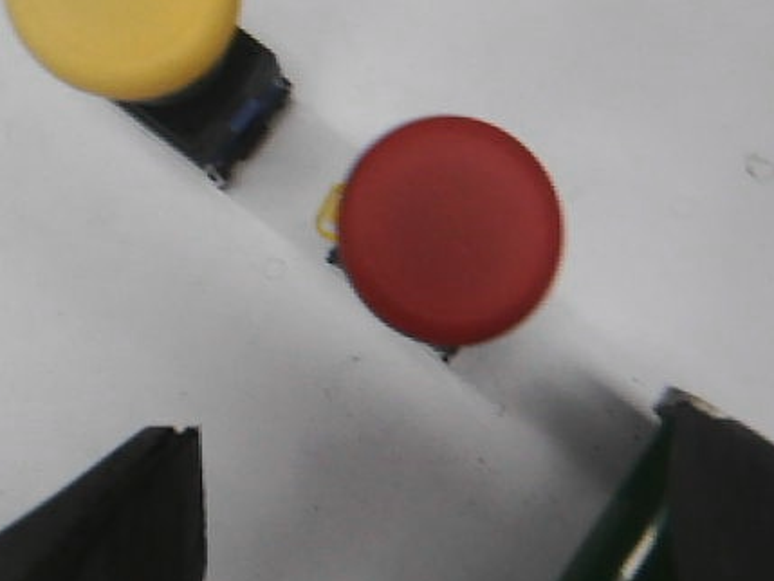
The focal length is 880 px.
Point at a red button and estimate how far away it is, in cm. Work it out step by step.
Location: (451, 212)
Endpoints: (450, 118), (450, 345)
Size in the image = 345 - 118 = 227 px
Actual size ≈ 3.8 cm
Distance = focal length * actual size / size in the image = 880 * 3.8 / 227 = 14.7 cm
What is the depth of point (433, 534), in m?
0.21
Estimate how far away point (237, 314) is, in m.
0.22
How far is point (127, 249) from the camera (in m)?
0.22
